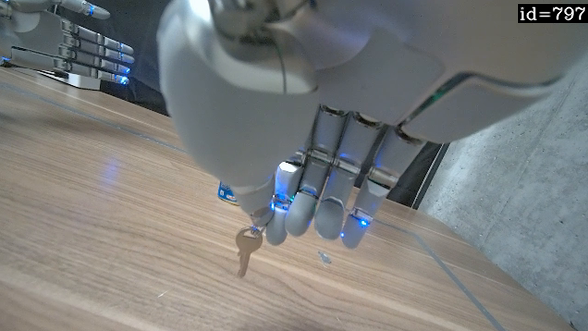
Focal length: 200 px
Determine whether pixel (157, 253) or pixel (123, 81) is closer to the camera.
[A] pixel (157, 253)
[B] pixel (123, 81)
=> A
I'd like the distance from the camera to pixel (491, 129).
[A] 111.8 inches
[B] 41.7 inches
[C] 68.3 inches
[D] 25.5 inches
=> D
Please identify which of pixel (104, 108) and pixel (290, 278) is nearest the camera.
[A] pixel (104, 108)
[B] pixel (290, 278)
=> B
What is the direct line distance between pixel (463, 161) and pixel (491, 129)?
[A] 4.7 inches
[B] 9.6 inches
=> A
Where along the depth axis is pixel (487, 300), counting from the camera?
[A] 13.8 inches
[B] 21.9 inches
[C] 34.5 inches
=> A
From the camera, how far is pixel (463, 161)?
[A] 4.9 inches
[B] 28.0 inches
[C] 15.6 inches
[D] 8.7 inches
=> B
